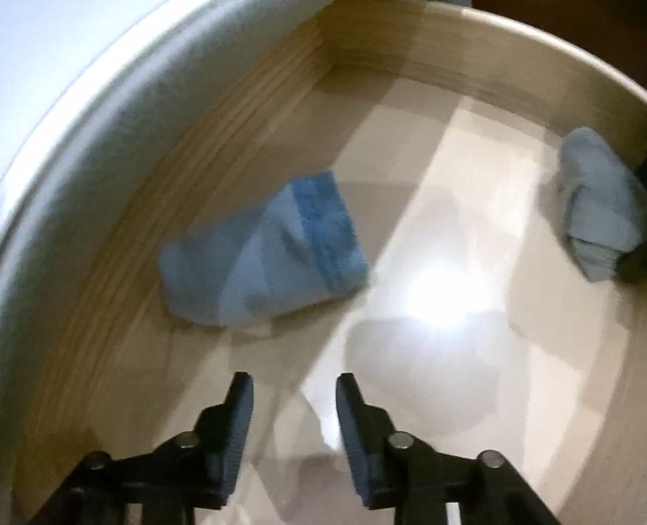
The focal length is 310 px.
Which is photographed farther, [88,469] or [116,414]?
[116,414]

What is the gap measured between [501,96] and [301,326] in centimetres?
20.4

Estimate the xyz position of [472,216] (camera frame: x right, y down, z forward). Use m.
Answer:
(0.076, -0.025, 0.145)

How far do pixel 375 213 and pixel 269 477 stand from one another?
0.14 m

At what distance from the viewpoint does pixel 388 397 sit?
121 mm

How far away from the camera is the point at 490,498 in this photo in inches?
1.99

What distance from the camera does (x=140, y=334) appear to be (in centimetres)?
15.9

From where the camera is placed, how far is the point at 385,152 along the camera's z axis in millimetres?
172

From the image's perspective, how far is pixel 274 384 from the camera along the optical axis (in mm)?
133

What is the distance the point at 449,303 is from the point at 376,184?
73 mm

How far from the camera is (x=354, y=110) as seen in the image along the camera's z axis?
0.19 metres

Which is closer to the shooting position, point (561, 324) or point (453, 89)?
point (561, 324)

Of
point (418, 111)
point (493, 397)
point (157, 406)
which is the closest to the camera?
point (493, 397)

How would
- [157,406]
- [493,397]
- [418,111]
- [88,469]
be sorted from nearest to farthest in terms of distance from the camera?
[88,469], [493,397], [157,406], [418,111]

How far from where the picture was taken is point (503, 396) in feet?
0.36

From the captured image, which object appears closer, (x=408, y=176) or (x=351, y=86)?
(x=408, y=176)

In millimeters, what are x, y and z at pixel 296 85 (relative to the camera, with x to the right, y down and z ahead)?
(-17, -136, 211)

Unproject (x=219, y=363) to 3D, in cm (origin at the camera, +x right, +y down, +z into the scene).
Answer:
(-5.1, 5.0, 14.2)

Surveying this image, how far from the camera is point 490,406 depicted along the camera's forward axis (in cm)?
10.9

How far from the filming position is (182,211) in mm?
186

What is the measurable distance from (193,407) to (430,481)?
0.12 m

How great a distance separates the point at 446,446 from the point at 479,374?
0.03 m

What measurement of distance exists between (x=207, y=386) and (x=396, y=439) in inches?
4.01
